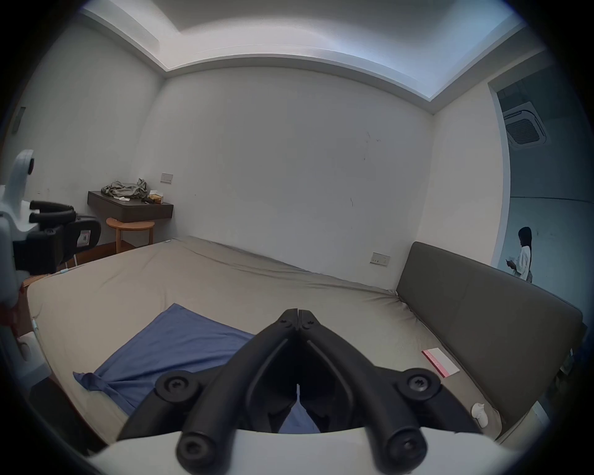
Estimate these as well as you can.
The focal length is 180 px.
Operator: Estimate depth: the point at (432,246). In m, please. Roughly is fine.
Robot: 1.06
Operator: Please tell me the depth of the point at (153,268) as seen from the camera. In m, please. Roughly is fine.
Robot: 0.75
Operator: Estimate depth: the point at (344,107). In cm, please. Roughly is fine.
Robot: 124
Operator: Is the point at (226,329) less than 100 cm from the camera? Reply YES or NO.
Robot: YES
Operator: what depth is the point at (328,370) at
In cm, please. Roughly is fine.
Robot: 6
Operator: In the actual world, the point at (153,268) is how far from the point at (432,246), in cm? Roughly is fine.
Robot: 182
